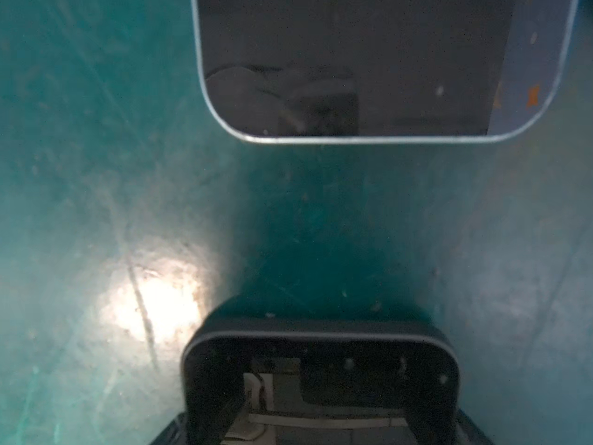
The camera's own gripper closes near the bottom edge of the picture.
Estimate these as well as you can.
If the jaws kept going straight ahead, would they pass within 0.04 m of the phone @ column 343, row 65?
no
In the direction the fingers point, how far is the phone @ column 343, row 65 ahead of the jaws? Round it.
approx. 1 cm
